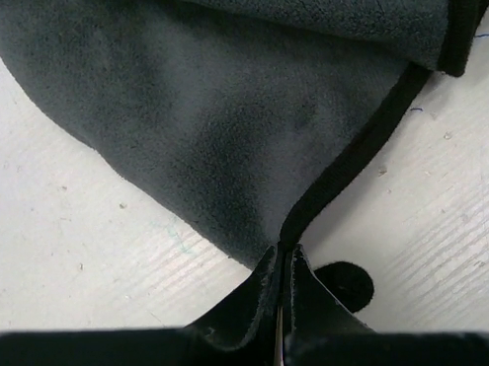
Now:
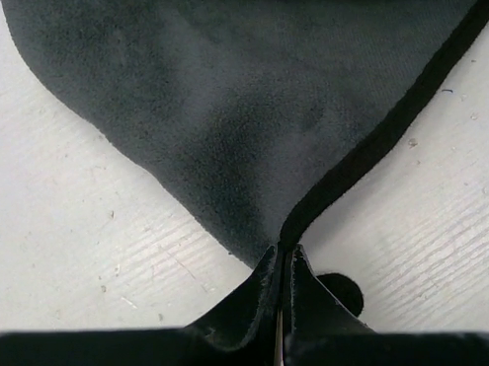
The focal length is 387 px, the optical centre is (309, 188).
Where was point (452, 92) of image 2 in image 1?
[423, 110]
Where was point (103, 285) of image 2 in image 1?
hidden
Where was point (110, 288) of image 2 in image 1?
hidden
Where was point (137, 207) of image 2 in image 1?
[109, 256]
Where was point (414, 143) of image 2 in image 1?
[385, 170]
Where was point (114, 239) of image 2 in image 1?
[88, 289]
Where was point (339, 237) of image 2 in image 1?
hidden
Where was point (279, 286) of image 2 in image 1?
on the gripper
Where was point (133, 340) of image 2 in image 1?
on the gripper
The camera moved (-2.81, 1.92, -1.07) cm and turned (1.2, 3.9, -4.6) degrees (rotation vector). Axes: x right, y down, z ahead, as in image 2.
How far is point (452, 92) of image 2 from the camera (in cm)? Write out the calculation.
In image 1: (423, 110)
Lens distortion: small
Without the rotation = (423, 110) rotated by (-1.2, -3.9, 4.6) degrees = (400, 128)
Disparity in x = 400 − 452 = -52 px
Pixels from centre = 400 − 309 = 91 px
Depth = (focal length × move right − pixels from centre × move ahead) ÷ disparity = (387 × (-2.81) − 91 × (-1.07)) ÷ (-52) = (-1087.47 − (-97.37)) ÷ (-52) = -990.1 ÷ (-52) = 19.0 cm
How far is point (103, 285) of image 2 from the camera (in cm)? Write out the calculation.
In image 1: hidden, so can't triangulate
Depth ≈ 18.6 cm
